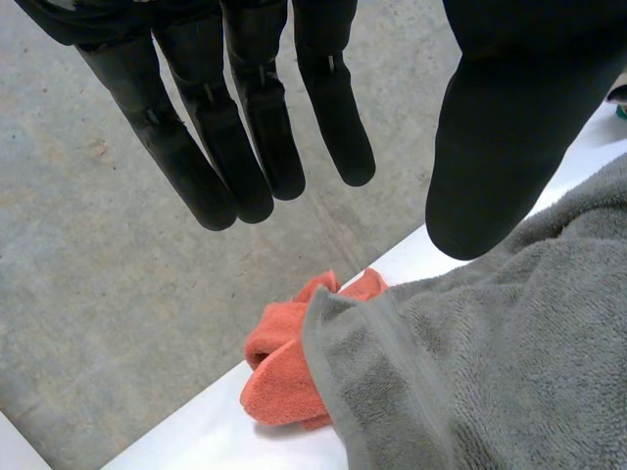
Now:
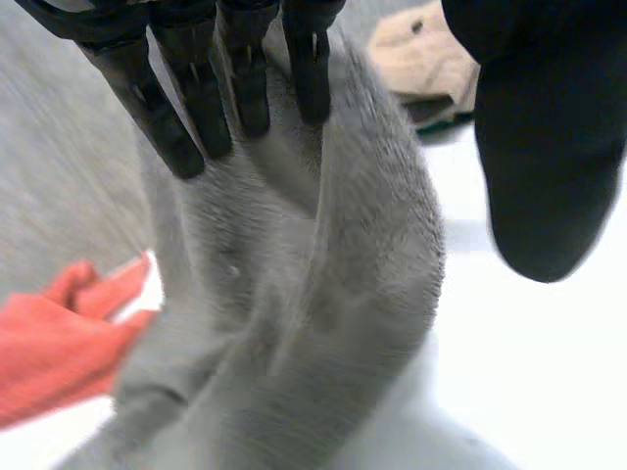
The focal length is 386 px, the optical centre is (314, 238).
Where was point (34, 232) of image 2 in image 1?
[270, 250]
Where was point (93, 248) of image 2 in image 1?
[317, 265]
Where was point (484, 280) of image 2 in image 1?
out of view
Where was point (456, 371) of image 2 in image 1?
out of view
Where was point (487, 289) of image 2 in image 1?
out of view
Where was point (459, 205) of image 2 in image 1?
out of view
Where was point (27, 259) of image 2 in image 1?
[264, 277]
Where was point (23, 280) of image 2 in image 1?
[260, 297]
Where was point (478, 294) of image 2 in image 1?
out of view
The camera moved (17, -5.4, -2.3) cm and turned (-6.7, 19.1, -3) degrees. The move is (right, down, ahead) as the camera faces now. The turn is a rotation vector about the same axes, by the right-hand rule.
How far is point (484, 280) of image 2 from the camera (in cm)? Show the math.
Same point in image 1: out of view, so can't triangulate
Depth: about 30.8 cm
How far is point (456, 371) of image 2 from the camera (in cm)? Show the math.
Same point in image 1: out of view, so can't triangulate
Depth: about 25.1 cm
